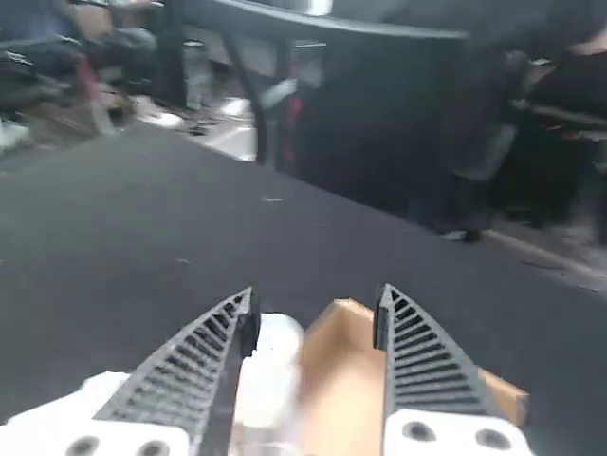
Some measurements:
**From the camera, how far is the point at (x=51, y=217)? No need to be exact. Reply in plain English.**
Close to 51 cm.

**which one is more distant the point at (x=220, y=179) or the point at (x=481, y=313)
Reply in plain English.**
Probably the point at (x=220, y=179).

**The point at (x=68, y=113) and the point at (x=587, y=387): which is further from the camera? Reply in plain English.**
The point at (x=68, y=113) is the farther one.

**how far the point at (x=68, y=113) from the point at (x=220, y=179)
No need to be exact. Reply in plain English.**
That's roughly 164 cm.

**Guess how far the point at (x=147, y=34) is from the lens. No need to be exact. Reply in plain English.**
Around 194 cm.

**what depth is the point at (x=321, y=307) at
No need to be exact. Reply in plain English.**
Roughly 41 cm from the viewpoint.

